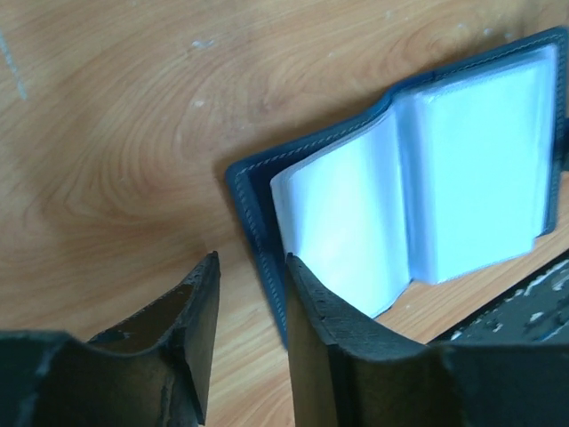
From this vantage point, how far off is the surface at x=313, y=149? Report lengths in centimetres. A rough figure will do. The distance from the camera to the surface at x=313, y=149 is 15 cm.
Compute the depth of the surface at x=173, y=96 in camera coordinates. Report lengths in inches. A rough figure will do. The surface at x=173, y=96 appears at a camera distance of 5 in.
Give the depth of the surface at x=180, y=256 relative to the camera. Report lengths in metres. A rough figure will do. In this image, the depth of the surface at x=180, y=256 is roughly 0.14 m.
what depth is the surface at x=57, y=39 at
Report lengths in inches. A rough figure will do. Seen from the camera, the surface at x=57, y=39 lies at a depth of 4 in.
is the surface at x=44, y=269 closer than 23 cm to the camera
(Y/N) Y
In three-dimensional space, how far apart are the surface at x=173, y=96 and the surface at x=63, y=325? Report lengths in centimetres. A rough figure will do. Going straight from the surface at x=173, y=96 to the surface at x=63, y=325 covers 9 cm.
